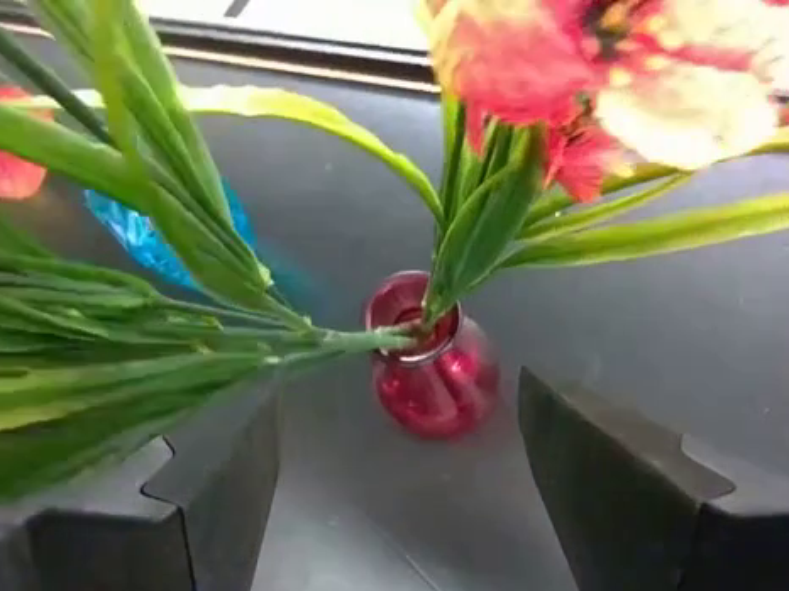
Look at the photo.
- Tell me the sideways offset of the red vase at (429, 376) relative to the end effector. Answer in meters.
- 0.019 m right.
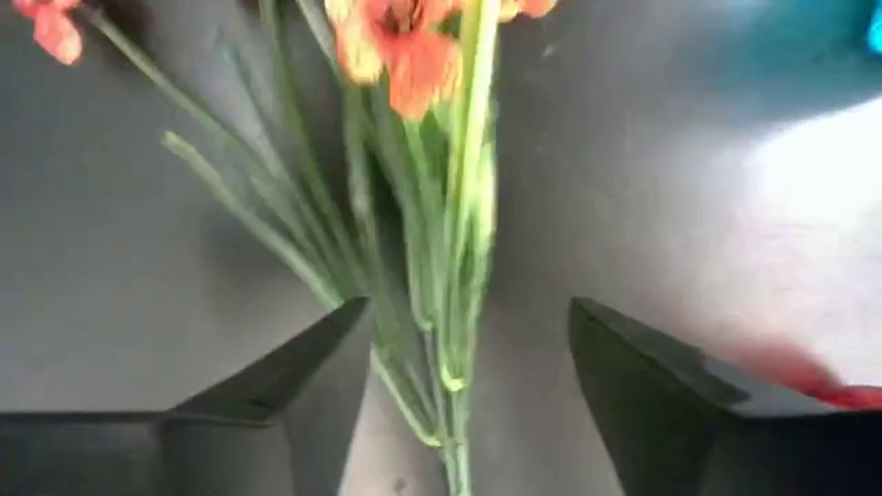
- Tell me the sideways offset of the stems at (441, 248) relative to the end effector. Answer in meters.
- 0.010 m left.
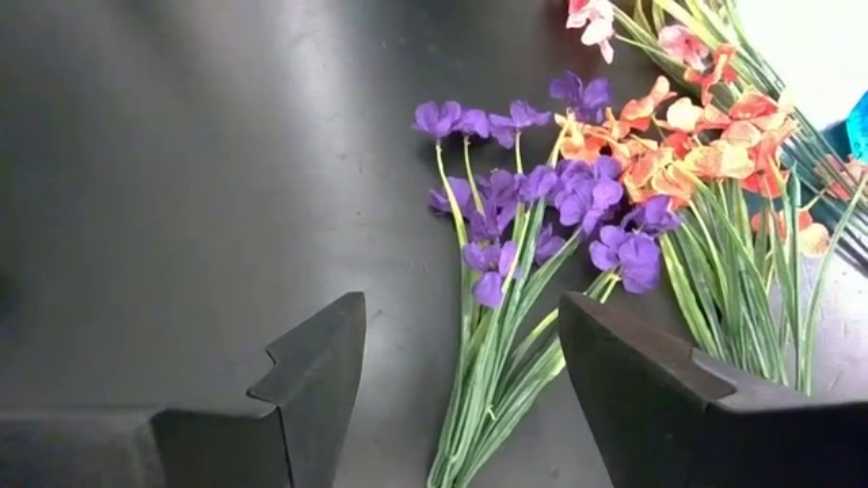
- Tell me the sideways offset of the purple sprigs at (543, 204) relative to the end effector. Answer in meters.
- 0.046 m right.
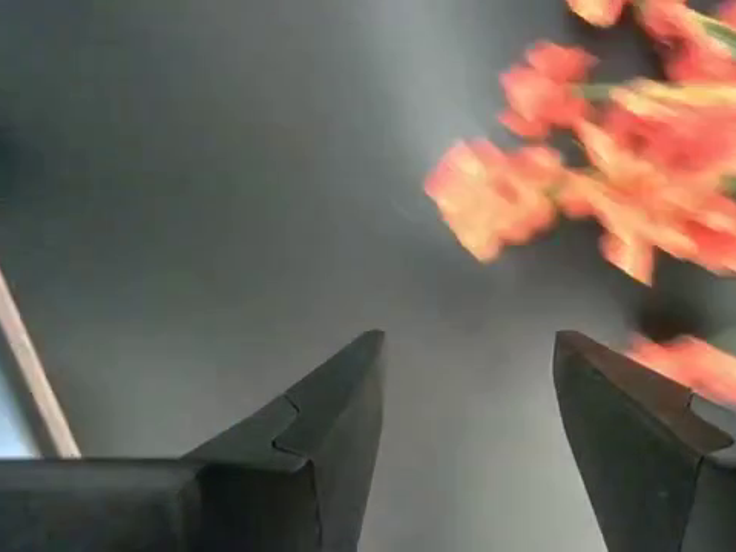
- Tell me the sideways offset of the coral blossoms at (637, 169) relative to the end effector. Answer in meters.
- 0.050 m right.
